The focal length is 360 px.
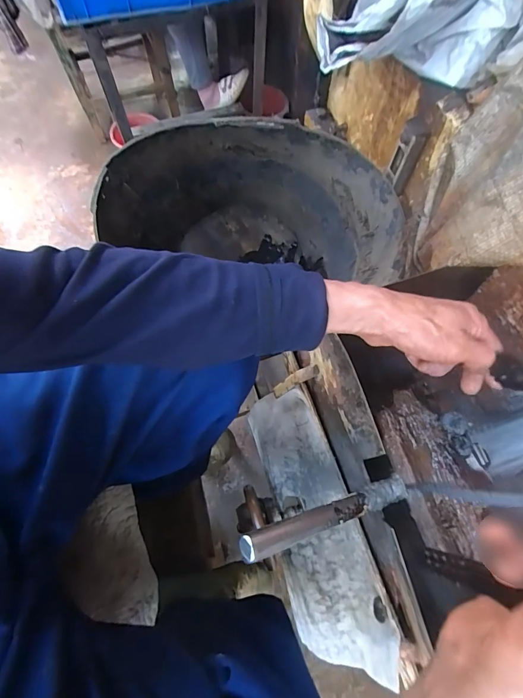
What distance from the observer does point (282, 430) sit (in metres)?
0.542

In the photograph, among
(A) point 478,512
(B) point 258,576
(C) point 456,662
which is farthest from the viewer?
(B) point 258,576

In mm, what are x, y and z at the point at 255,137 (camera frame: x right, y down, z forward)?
(-10, -326, 561)

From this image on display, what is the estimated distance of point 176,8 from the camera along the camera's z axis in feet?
3.513

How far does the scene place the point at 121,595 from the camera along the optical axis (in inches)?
17.07

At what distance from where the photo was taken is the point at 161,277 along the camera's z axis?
0.838ft

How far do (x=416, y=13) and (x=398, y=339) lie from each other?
13.33 inches

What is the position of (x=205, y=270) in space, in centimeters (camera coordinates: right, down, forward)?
(-4.2, -5.9, 27.4)

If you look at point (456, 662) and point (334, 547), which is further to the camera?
point (334, 547)

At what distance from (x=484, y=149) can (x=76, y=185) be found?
6.244 ft

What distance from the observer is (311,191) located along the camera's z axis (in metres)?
0.674

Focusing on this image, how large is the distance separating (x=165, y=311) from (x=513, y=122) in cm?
37.9

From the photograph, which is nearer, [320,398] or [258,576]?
[320,398]

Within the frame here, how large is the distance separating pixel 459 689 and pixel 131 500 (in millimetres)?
400

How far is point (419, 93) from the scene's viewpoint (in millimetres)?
487

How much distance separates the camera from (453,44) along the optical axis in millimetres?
409

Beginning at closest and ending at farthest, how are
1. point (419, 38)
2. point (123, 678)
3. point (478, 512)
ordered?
point (123, 678), point (478, 512), point (419, 38)

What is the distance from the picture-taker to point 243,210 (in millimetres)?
697

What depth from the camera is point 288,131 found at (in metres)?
0.540

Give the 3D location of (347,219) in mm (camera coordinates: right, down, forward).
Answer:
(154, -231, 650)

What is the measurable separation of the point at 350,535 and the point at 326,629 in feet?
0.519

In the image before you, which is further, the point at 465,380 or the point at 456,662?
the point at 465,380

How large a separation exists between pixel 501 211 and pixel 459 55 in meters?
0.198
